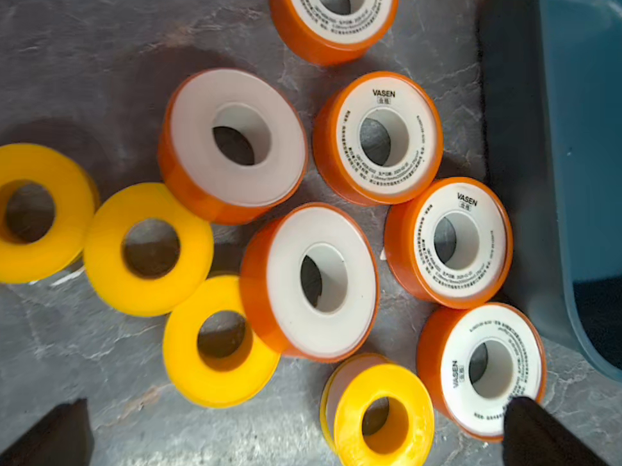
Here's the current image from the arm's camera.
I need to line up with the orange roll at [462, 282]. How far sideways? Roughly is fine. right 10 centimeters
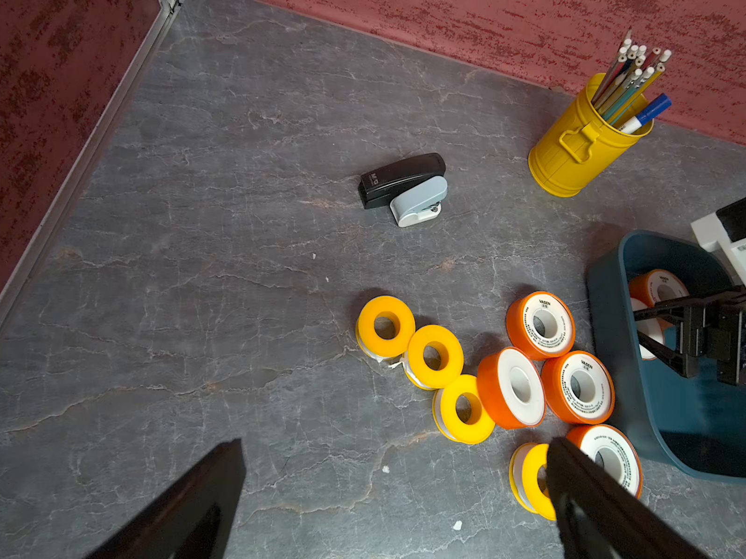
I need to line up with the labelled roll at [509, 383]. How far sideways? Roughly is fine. right 11 centimeters
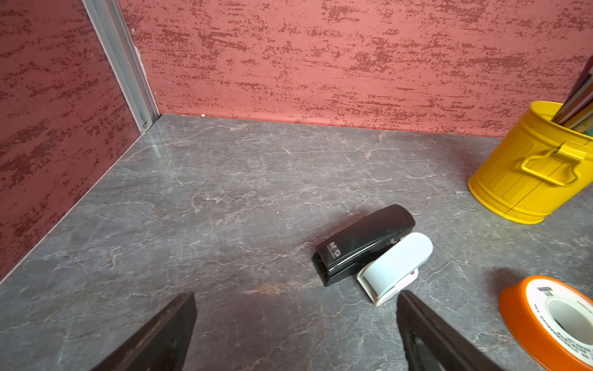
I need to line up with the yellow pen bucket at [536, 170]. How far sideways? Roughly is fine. right 27 centimeters
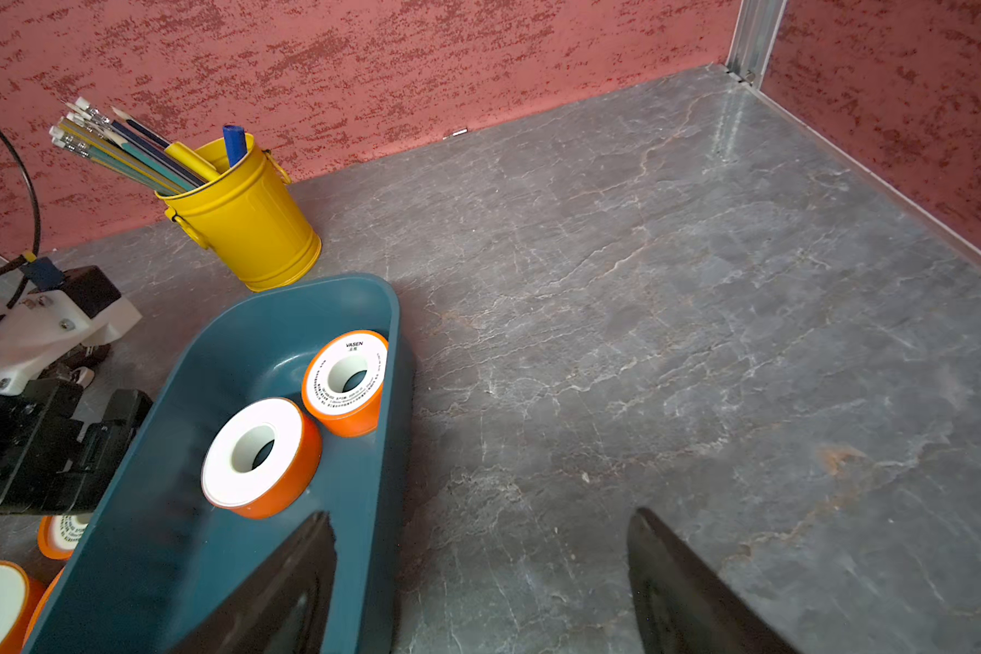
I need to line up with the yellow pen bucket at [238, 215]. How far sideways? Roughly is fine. left 21 centimeters
